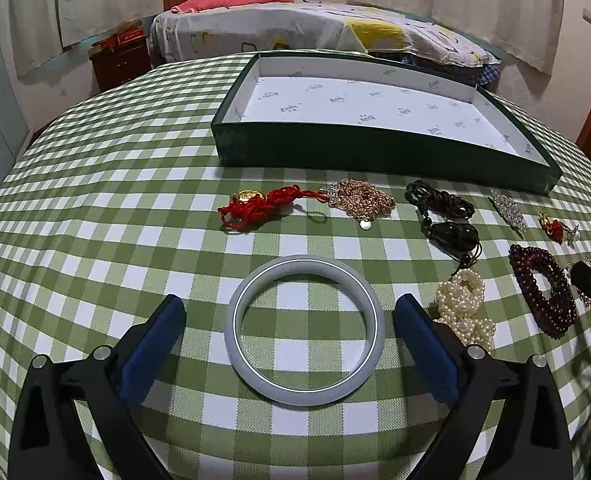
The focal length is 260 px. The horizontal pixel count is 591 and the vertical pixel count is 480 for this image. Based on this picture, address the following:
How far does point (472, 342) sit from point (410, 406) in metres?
0.039

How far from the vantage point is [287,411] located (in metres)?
0.089

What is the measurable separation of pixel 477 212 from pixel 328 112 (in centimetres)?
16.2

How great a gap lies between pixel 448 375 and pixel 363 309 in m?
0.055

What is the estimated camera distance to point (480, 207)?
16.0 cm

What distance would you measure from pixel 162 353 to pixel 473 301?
14.1cm

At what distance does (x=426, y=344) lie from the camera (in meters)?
0.081

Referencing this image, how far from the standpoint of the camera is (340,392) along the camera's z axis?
0.293 feet

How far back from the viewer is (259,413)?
8.8cm

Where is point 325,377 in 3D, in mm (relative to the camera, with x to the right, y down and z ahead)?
(12, 58, 98)

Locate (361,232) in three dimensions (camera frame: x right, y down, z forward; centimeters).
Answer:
(3.7, -0.4, 14.4)

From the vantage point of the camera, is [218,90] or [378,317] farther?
[218,90]

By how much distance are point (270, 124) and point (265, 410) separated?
151 millimetres

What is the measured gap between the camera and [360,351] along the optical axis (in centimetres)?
10.5

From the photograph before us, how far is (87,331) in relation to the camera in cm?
10.0

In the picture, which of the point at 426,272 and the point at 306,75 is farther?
the point at 306,75

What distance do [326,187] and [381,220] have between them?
0.041m

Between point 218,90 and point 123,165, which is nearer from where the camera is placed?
point 123,165

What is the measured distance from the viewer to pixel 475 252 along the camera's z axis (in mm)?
136

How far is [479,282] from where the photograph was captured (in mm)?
113

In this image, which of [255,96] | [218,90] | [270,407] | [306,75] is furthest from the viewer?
[306,75]

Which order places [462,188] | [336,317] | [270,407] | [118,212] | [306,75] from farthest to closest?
[306,75] → [462,188] → [118,212] → [336,317] → [270,407]

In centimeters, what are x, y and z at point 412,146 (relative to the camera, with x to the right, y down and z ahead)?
(7.8, -6.1, 15.4)
